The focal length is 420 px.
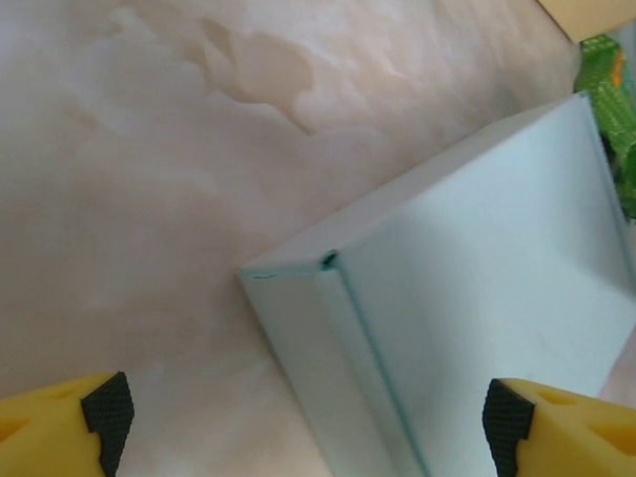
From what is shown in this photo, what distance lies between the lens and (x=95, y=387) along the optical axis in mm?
79

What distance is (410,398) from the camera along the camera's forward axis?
95 mm

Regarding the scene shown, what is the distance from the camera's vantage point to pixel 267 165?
12.6 centimetres

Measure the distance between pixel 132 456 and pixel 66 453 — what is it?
0.031 meters

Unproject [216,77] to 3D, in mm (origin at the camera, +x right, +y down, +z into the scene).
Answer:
(-29, -46, 118)

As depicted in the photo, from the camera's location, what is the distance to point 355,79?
151mm

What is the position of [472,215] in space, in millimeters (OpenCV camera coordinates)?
(42, -6, 114)

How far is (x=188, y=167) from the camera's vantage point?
0.363 feet

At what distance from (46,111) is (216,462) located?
3.80 inches

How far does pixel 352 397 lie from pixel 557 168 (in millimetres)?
111

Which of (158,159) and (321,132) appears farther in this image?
(321,132)

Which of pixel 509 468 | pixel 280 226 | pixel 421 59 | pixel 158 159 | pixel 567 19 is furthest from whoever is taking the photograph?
pixel 567 19

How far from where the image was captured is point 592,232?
0.161 meters

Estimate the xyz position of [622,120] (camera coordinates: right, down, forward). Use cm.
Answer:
(19.3, -7.5, 26.8)

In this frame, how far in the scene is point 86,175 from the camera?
9.5 centimetres

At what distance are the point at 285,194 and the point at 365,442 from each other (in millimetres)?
73

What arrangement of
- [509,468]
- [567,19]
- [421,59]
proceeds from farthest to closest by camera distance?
[567,19] > [421,59] > [509,468]

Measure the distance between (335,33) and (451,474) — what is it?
0.463 feet

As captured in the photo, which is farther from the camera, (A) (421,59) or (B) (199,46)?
(A) (421,59)

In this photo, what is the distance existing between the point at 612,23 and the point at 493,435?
26.7cm

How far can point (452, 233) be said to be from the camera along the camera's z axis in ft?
0.355

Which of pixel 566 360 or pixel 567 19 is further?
pixel 567 19

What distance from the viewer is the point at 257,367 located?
0.118 metres
